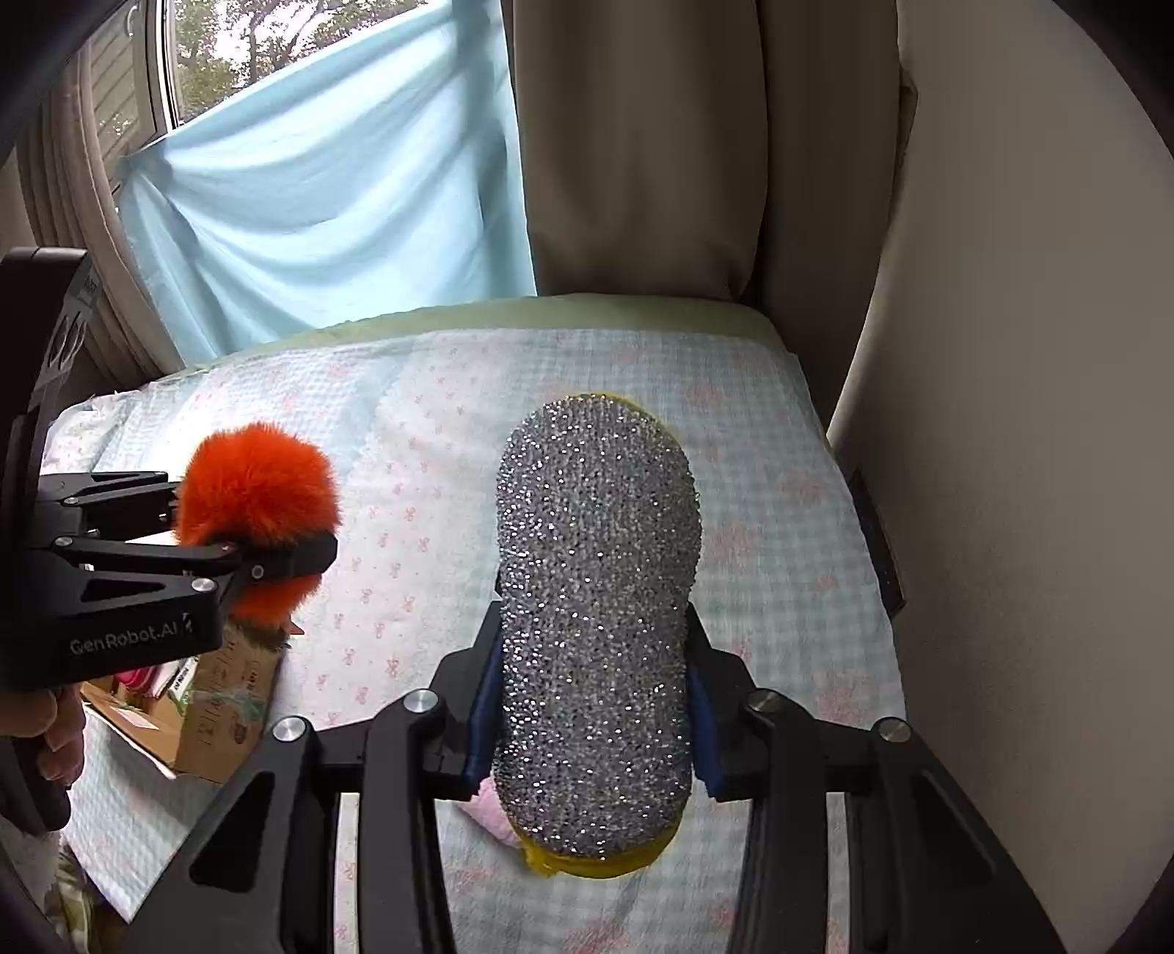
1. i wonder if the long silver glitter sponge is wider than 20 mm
yes
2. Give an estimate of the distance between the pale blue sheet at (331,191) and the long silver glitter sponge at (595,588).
1059 mm
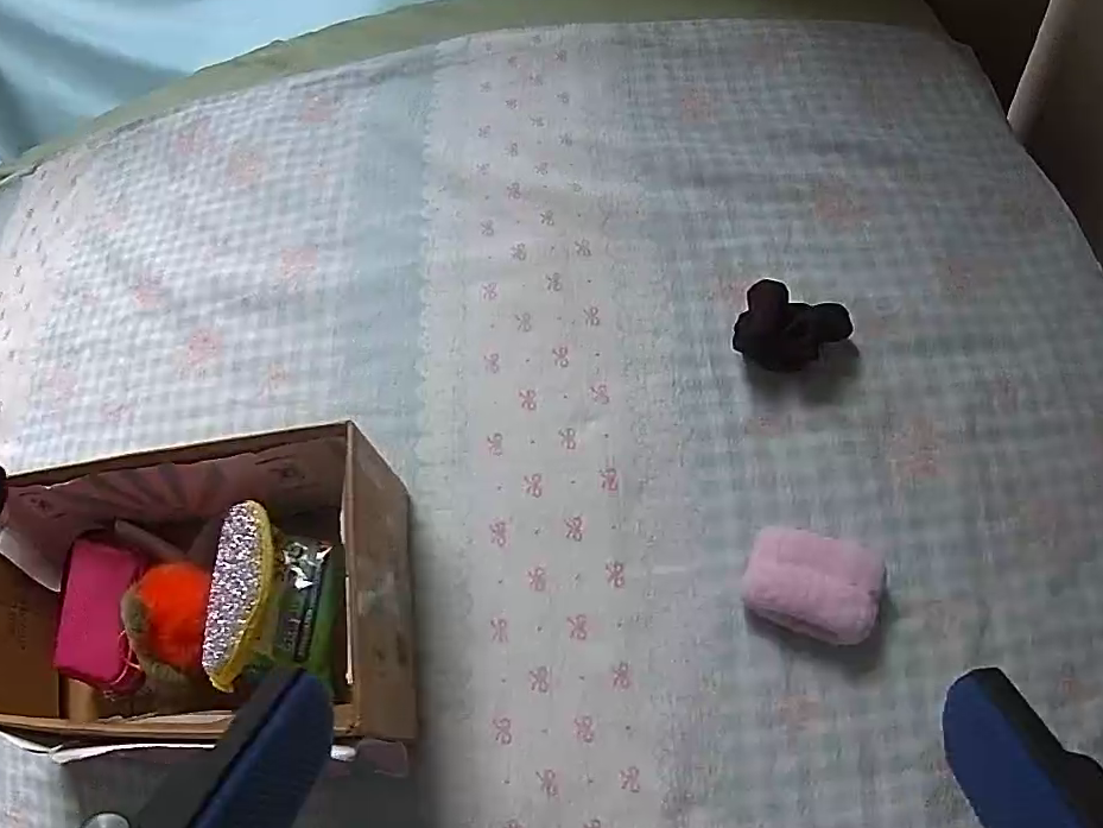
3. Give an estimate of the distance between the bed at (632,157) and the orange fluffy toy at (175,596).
464 mm
